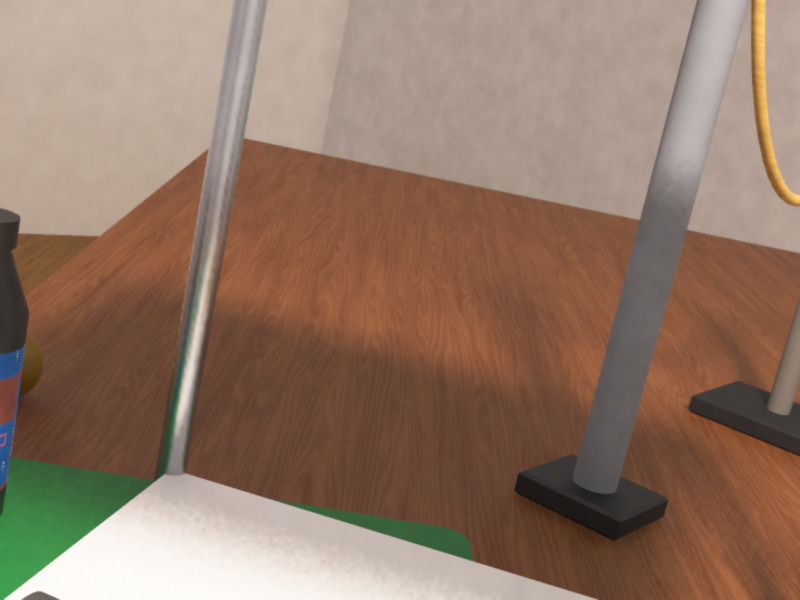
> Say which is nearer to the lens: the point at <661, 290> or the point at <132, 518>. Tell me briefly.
Closer: the point at <132, 518>
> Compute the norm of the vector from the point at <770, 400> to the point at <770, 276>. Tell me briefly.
approx 0.703 metres
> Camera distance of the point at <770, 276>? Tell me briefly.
Approximately 1.622 metres.
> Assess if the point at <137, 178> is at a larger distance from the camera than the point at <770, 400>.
Yes
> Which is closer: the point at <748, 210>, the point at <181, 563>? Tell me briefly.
I'd say the point at <181, 563>.
